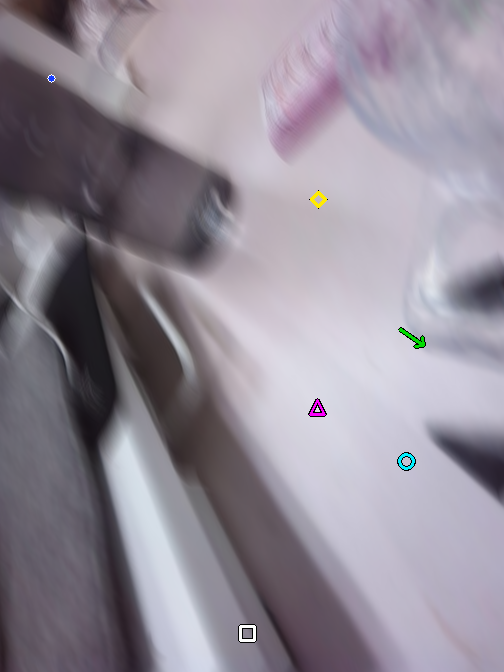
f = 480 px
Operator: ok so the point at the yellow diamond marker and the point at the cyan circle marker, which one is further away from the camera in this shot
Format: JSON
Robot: {"estimate": "point at the yellow diamond marker"}
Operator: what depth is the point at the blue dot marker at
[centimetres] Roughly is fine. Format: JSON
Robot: {"estimate_cm": 25}
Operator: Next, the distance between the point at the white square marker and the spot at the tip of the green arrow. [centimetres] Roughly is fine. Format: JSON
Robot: {"estimate_cm": 11}
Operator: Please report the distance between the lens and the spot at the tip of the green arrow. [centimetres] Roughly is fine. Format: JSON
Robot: {"estimate_cm": 18}
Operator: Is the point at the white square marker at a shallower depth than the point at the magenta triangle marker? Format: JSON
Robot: {"estimate": true}
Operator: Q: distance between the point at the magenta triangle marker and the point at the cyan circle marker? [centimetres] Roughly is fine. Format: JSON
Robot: {"estimate_cm": 5}
